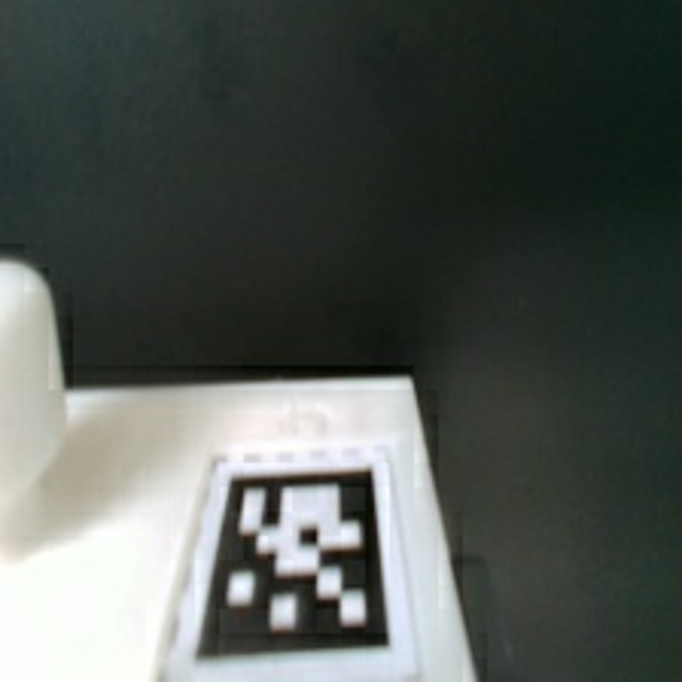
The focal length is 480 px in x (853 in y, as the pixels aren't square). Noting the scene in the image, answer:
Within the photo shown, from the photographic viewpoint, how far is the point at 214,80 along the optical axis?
102 millimetres

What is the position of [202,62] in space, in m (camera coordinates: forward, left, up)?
(0.102, 0.030, 0.032)

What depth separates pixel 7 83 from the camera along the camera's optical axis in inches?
3.98

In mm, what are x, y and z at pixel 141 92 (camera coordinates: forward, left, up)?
(102, 43, 29)

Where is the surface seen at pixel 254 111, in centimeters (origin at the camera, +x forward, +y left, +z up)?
(10.4, 2.0, 2.7)

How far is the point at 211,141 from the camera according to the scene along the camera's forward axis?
0.343ft

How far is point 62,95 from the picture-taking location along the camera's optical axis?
0.334 feet

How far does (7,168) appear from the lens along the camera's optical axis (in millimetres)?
104

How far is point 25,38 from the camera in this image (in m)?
0.099

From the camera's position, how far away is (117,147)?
4.11 inches

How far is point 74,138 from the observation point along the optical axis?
0.340 ft

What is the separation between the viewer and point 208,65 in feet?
0.334
